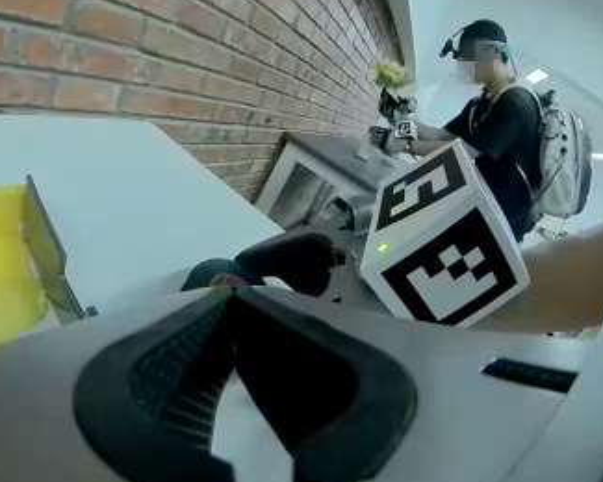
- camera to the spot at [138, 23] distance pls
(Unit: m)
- Around 0.274 m.
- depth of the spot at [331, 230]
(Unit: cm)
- Around 23.6 cm.
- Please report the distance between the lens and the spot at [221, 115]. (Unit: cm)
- Around 58.9 cm.
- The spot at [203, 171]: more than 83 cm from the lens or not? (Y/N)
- N.
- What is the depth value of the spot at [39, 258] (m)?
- Around 0.136 m.
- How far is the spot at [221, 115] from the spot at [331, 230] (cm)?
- Around 49.6 cm.
